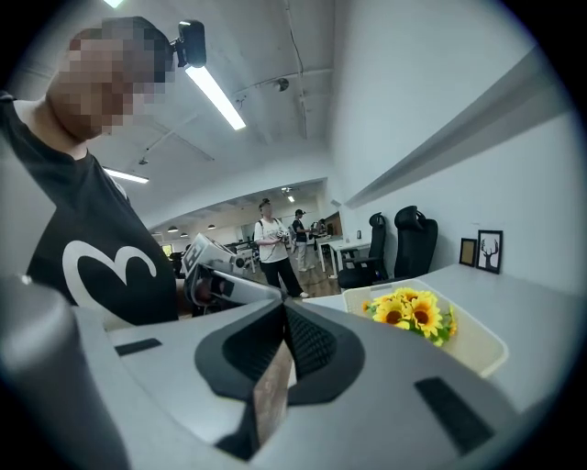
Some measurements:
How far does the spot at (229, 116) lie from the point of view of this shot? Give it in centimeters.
142.7 cm
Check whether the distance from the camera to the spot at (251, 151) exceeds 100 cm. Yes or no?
Yes
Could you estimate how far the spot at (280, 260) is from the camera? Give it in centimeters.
201.3 cm
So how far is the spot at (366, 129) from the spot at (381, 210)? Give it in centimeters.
91.2 cm
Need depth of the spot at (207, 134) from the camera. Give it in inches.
84.8 in
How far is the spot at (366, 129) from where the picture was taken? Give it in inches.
41.6 in
